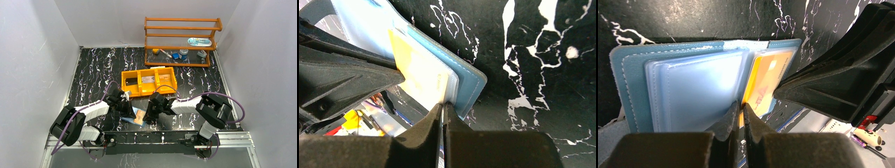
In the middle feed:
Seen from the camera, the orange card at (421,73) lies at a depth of 0.138 m.
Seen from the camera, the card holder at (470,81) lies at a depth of 0.109 m.
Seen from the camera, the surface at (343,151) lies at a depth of 0.031 m.
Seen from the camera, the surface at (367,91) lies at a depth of 0.160 m.
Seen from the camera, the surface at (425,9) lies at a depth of 0.100 m.
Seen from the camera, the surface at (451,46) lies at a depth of 0.104 m.
